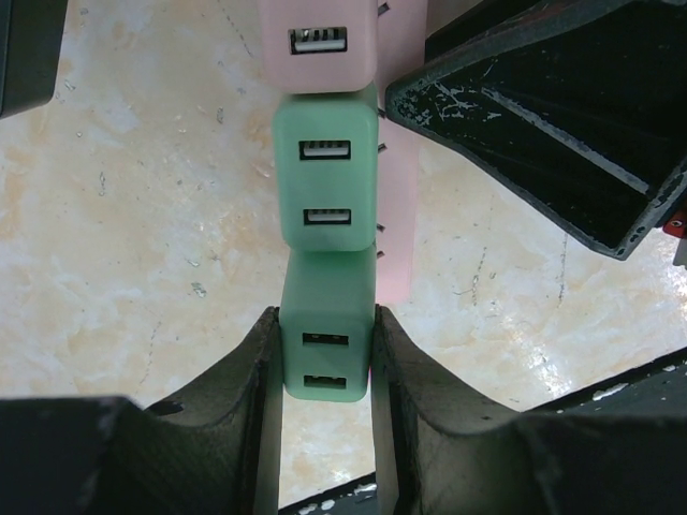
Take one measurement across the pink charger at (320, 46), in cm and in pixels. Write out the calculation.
Real size ≈ 2.5 cm
Endpoints: (262, 46), (376, 46)
Size in the image = 376 - 262 = 114 px
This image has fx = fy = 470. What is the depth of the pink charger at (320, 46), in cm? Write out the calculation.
Distance = focal length * real size / size in the image = 470 * 2.5 / 114 = 10.3 cm
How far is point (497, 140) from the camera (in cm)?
12.7
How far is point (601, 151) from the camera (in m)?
0.10
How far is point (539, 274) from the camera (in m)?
0.21
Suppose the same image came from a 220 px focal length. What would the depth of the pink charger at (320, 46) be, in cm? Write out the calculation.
Distance = focal length * real size / size in the image = 220 * 2.5 / 114 = 4.8 cm
